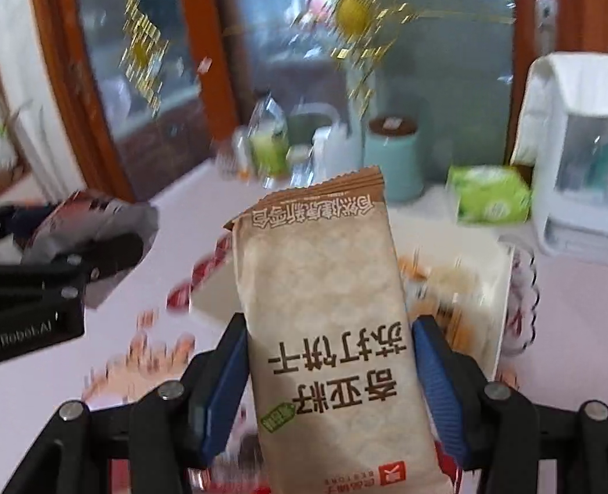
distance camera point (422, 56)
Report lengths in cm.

55.0 cm.

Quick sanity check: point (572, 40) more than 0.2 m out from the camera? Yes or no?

Yes.

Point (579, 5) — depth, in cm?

33.5 cm.

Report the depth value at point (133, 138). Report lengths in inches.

51.7 in.

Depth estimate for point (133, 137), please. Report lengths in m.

1.306 m.

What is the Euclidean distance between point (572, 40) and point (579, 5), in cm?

6.7 cm.

